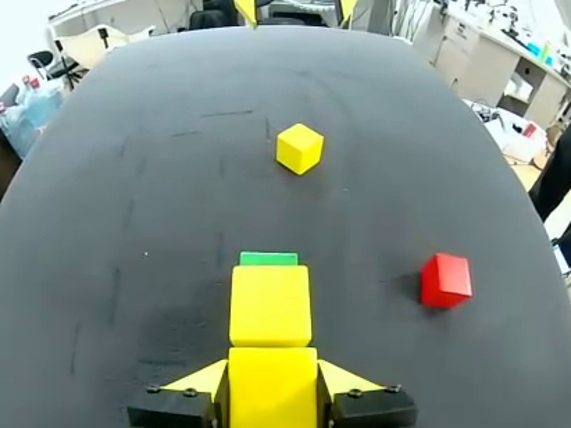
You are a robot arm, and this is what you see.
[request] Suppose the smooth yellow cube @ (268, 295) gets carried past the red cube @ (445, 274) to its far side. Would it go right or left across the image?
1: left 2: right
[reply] 2
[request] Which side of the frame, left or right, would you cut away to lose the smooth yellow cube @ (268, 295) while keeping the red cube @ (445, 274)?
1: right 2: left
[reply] 2
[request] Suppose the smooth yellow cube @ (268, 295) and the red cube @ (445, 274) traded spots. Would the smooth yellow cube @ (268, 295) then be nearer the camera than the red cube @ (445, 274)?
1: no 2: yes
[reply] 1
